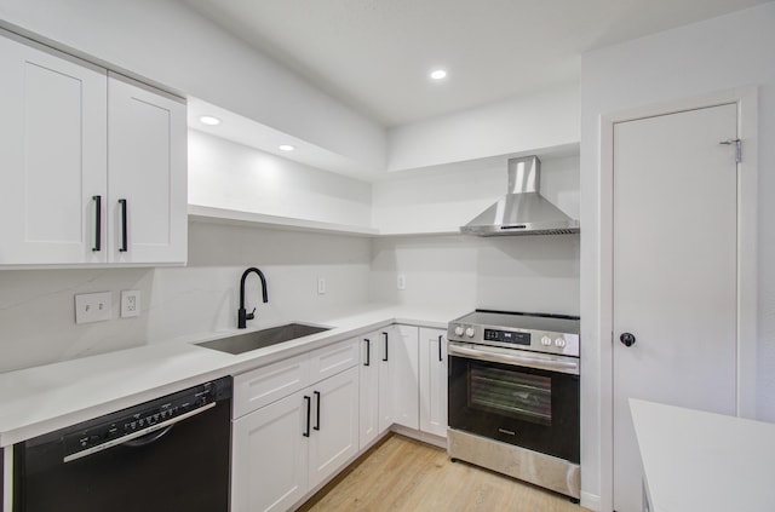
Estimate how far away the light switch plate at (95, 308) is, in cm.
152.2
